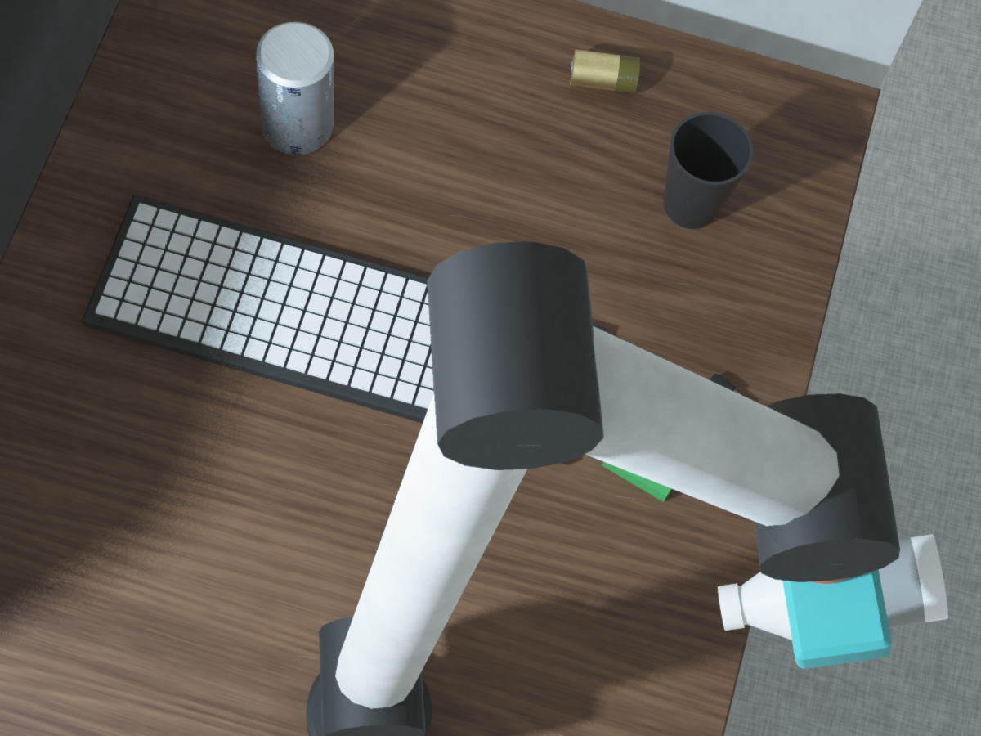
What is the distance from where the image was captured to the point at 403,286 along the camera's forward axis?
1.65m

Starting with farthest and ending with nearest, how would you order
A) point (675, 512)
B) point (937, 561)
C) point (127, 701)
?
point (675, 512)
point (127, 701)
point (937, 561)

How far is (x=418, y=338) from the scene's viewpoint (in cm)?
162.4

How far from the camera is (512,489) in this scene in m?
0.96

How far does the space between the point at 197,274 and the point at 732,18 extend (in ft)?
1.99

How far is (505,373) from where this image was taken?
2.684 ft

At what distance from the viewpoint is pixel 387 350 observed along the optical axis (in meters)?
1.62

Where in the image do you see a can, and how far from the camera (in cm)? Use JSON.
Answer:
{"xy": [295, 87], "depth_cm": 159.8}

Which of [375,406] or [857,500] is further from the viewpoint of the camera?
[375,406]

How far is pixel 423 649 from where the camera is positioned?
4.011ft

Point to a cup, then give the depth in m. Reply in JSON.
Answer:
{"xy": [705, 159], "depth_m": 1.692}

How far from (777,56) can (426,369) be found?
0.55 meters

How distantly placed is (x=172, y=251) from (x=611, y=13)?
48.2cm

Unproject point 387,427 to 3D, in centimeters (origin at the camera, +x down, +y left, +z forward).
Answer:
(5.1, 8.8, 160.7)

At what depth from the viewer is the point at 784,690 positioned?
246.6 centimetres

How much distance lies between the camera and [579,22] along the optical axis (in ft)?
5.86

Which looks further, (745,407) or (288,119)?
(288,119)

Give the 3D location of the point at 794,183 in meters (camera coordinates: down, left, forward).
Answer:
(-0.170, -0.280, 1.735)

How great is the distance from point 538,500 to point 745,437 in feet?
2.20
